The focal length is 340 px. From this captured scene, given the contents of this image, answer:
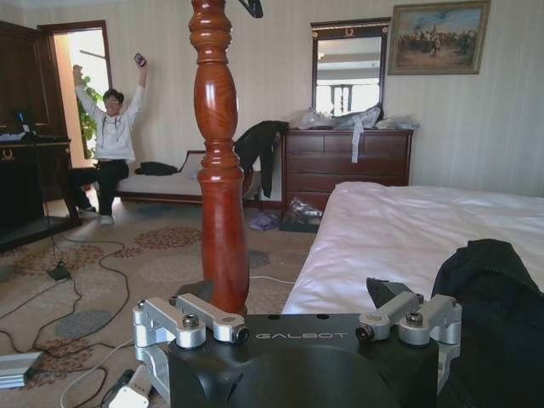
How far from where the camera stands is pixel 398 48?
10.484ft

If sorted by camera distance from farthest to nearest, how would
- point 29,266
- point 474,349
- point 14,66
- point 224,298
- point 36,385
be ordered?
1. point 14,66
2. point 29,266
3. point 36,385
4. point 224,298
5. point 474,349

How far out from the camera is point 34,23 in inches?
157.61

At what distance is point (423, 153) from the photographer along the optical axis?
11.064 feet

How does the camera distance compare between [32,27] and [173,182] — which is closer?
[173,182]

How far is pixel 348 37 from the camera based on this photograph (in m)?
3.24

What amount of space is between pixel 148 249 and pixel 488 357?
2548 mm

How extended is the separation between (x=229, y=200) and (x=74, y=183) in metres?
3.22

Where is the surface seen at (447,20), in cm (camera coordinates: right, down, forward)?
(159.8, -172.7, 305.7)

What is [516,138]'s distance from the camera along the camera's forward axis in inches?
124.33

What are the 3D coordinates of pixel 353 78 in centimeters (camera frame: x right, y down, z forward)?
(79.0, -129.2, 332.4)

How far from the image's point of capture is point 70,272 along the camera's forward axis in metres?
2.17

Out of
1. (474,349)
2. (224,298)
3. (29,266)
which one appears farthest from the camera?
(29,266)

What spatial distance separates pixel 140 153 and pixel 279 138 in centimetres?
187.9

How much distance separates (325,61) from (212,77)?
308.5 cm

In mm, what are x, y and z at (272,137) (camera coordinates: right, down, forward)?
(-12, -610, 2877)

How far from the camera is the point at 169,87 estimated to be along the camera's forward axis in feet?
12.52

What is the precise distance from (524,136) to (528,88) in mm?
428

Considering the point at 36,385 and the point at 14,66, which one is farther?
the point at 14,66

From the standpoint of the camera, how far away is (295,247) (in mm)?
2622

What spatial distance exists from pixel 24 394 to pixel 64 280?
97.7 centimetres

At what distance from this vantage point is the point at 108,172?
329.8 cm
